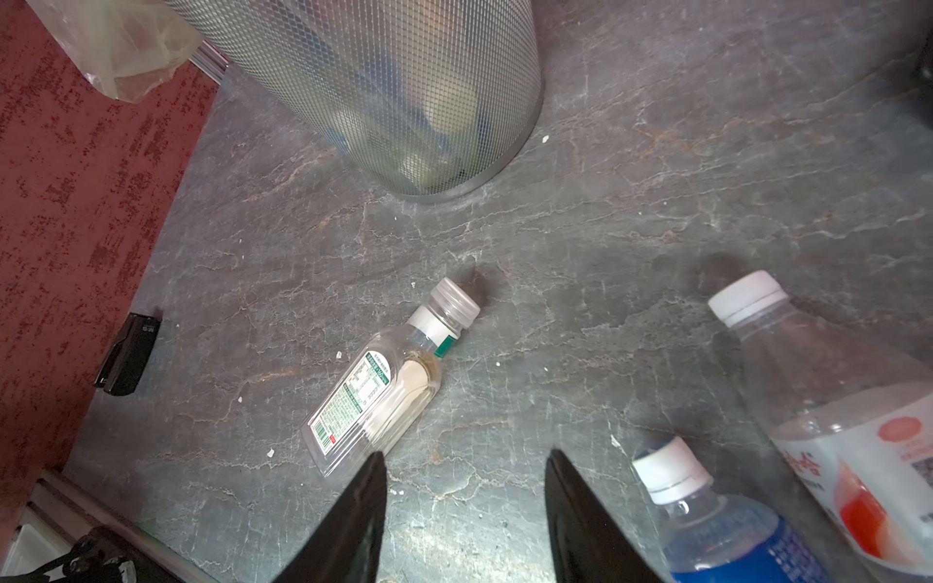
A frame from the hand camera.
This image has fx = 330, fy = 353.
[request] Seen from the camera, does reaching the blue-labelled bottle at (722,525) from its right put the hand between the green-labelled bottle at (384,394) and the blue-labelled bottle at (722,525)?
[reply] No
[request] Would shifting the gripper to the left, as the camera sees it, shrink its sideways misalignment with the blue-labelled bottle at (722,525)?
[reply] No
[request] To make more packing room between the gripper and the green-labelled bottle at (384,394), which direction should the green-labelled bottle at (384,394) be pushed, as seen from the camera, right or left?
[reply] Left
